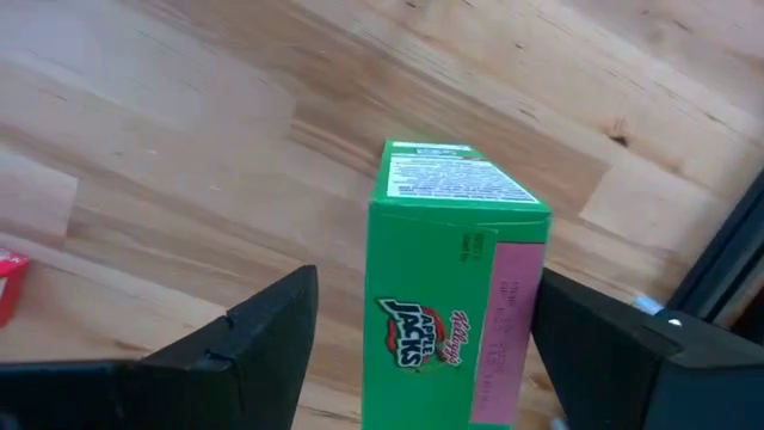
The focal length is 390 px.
how much further forward from the jaw tips to the red box @ (x=14, y=263)
(in inches)

3.2in

lateral/vertical alignment correction for the green box @ (x=460, y=225)
(in inches)

0.2in to the right; 0.9in up

Range to the green box @ (x=460, y=225)? (in inches)

3.4in

If the gripper were to line up with the red box @ (x=14, y=263), would it shift left or right?

left

